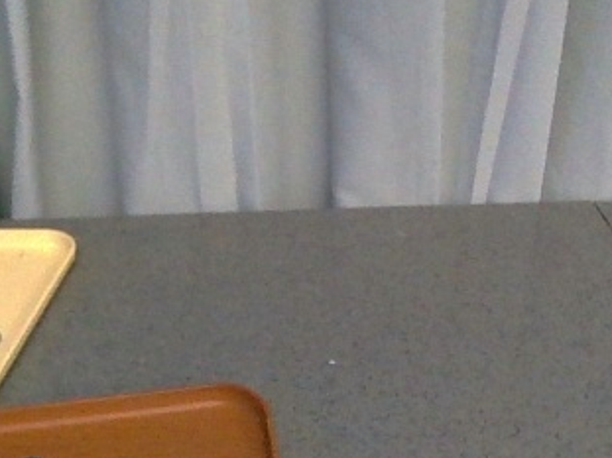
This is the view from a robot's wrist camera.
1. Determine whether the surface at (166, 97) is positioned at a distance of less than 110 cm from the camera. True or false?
true
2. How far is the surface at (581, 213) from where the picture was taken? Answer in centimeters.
68.5 cm
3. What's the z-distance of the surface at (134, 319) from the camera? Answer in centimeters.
55.1 cm
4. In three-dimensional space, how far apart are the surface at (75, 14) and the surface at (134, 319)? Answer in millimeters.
250 mm
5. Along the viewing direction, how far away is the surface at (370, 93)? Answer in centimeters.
63.5 cm
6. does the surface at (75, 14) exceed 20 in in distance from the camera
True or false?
true
